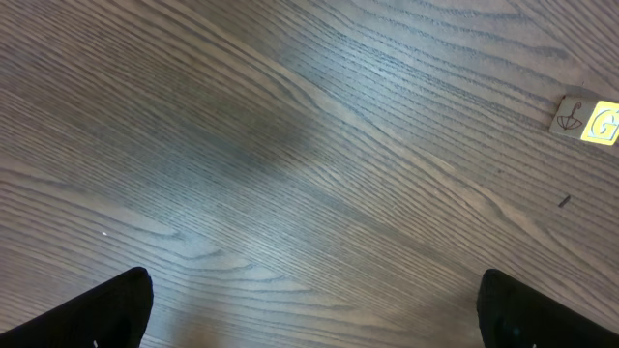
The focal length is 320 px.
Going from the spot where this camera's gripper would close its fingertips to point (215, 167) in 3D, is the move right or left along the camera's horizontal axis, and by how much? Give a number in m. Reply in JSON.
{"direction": "left", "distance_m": 0.075}

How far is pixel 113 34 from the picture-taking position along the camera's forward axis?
21.1 cm

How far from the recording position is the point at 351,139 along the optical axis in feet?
0.825

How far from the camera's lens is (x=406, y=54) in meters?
0.232

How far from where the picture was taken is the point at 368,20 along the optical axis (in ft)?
0.728

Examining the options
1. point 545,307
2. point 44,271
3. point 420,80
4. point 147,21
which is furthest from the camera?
point 44,271

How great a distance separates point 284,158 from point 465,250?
0.641ft

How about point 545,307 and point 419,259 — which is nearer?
point 545,307

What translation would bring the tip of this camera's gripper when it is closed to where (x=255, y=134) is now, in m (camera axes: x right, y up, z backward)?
(-0.041, 0.065, -0.149)

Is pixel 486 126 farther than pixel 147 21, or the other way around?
pixel 486 126

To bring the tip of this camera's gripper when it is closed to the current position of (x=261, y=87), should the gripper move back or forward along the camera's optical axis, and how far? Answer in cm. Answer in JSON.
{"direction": "forward", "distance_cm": 13.6}

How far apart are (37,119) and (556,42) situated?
392 millimetres

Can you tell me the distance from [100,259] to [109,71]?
0.529 feet

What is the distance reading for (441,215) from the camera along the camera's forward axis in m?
0.283

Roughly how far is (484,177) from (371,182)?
0.328ft

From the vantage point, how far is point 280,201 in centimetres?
26.6

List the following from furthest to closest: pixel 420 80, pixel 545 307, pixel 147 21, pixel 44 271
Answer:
1. pixel 44 271
2. pixel 420 80
3. pixel 147 21
4. pixel 545 307

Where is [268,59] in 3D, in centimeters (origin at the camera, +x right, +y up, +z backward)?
(-3.0, 8.3, -22.5)

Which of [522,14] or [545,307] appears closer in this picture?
[545,307]

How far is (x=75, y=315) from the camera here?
0.066 metres

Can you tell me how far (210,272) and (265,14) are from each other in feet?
0.716

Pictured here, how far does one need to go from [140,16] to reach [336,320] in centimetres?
30.8

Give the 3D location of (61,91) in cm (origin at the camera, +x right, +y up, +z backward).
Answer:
(-17.7, 6.0, -22.1)

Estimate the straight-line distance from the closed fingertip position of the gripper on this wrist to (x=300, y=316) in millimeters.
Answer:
241

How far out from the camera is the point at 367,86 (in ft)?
0.780

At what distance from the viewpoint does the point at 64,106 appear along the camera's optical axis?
225mm

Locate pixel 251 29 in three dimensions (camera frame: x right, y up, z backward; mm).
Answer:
(-41, 101, -218)
